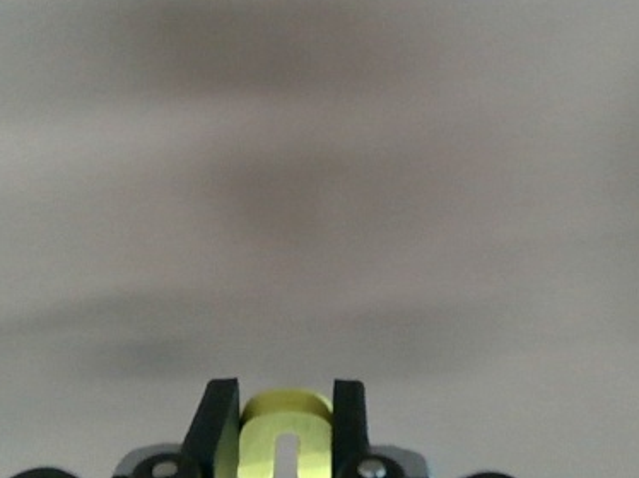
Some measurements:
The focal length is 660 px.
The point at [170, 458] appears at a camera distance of 0.124 m.
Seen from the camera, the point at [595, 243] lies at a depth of 0.189 m.
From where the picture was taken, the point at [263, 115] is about 0.170 m away.
